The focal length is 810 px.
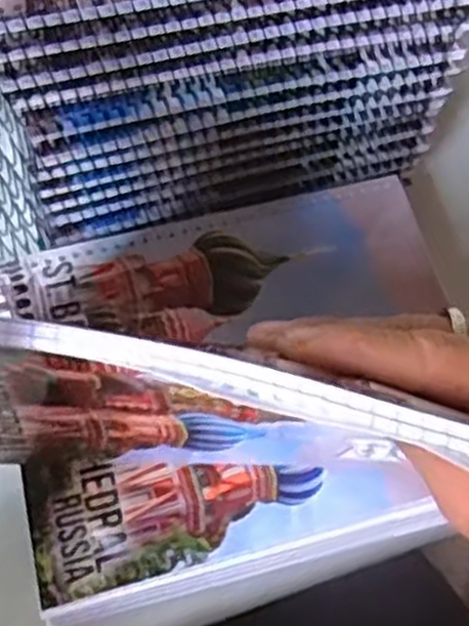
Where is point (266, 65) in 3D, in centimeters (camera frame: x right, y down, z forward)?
(1.3, -10.2, 32.4)

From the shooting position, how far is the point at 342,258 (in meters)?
0.38

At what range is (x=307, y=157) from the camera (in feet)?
1.28

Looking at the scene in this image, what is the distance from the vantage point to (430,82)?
1.192 feet

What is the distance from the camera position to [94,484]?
337mm

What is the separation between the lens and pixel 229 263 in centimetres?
37.5

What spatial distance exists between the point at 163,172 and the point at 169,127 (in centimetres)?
3.1

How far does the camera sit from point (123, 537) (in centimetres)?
32.9

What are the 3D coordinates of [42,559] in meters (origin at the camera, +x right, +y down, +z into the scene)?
(-0.073, 0.092, 0.325)

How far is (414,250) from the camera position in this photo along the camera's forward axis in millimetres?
380

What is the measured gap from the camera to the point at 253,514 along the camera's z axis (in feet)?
1.10

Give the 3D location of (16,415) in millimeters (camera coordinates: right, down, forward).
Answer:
(-81, 37, 311)

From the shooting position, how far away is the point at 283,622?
497 millimetres

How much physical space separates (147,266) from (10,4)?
136 mm

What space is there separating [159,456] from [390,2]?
0.672ft
